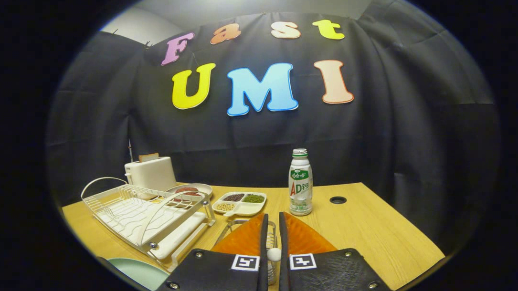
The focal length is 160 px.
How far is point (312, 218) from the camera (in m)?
0.359
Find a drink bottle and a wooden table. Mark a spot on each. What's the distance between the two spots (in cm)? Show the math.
Drink bottle: pixel (300, 182), depth ≈ 36.5 cm
Wooden table: pixel (376, 233), depth ≈ 23.6 cm
Difference across the image ≈ 19.2 cm
Depth difference = 36.5 - 23.6 = 12.9 cm
Distance = √(difference across the image² + depth difference²) = √(19.2² + 12.9²) = 23.1 cm
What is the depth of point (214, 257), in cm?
6.1
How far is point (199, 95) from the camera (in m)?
0.717
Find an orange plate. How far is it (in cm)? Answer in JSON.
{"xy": [306, 239], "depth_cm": 8.9}
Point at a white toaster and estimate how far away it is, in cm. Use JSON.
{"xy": [151, 172], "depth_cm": 44.7}
